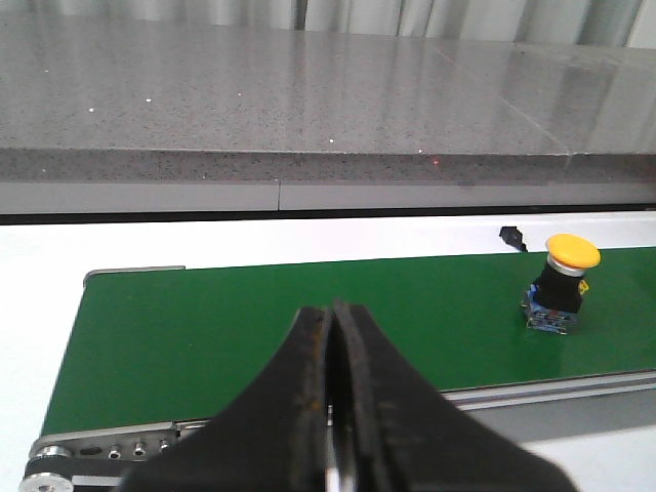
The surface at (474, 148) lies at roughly 63.9 centimeters from the camera.
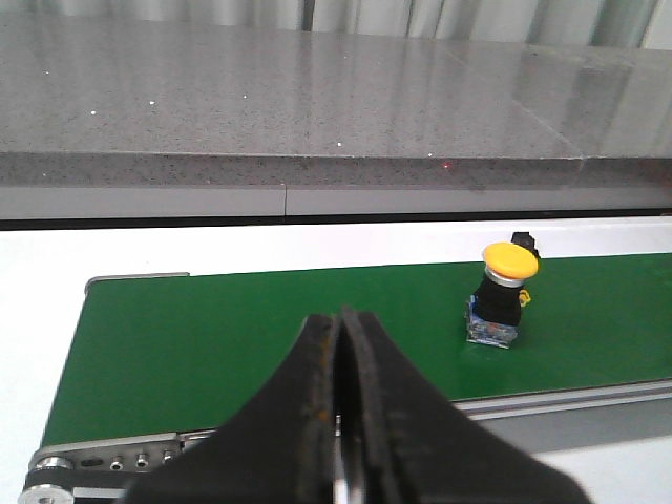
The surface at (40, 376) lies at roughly 41.6 centimeters from the camera.
